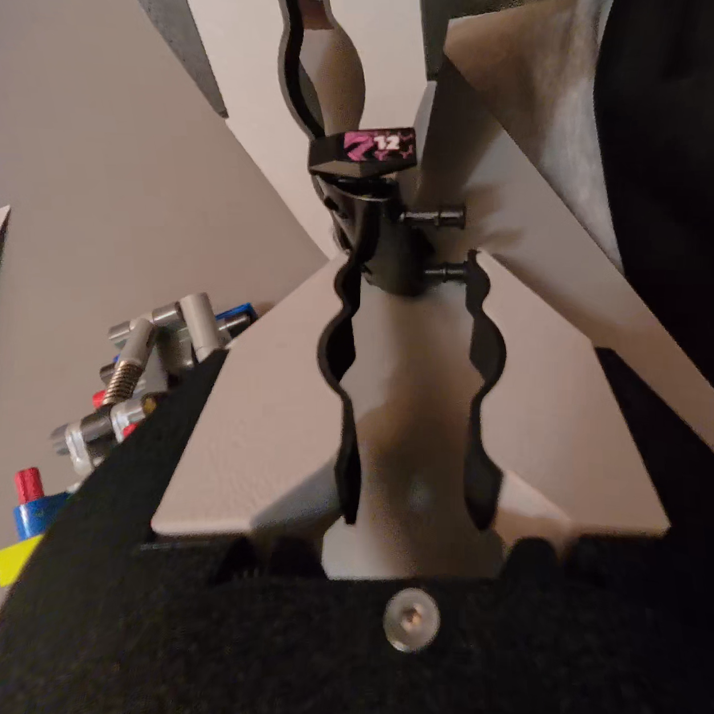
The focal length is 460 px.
What distance separates pixel [636, 17] from the camera?
a: 25.0cm b: 15.9cm c: 6.5cm d: 10.2cm
b
Estimate how far from the lens pixel [316, 166] is.
a: 28.1cm b: 11.2cm c: 44.5cm d: 17.8cm
b
Verify: pixel [579, 563] has smaller depth from the camera than pixel [413, 418].
a: No b: Yes
b
Please report the distance between the lens and pixel [685, 103].
a: 25.8cm b: 13.1cm
b
Depth of pixel [514, 9] from the viewer?
a: 17.4cm b: 26.1cm
b
What distance separates pixel [637, 111] from the camera?
a: 10.3cm b: 15.3cm
b
